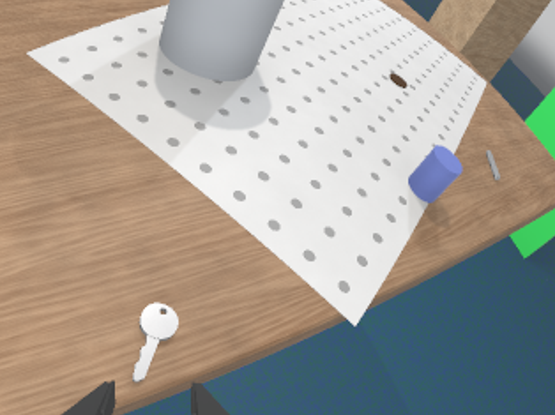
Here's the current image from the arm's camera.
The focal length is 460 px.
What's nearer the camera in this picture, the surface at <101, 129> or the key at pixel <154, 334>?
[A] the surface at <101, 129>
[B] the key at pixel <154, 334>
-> B
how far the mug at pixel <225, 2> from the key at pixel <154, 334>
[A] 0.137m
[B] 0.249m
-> B
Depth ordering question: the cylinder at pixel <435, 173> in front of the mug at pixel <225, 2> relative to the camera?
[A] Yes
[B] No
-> B
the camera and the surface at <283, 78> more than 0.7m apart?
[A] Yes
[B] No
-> B
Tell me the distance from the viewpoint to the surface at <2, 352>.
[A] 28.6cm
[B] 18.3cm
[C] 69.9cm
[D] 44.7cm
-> B
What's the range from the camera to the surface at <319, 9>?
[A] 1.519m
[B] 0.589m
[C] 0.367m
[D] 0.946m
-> B
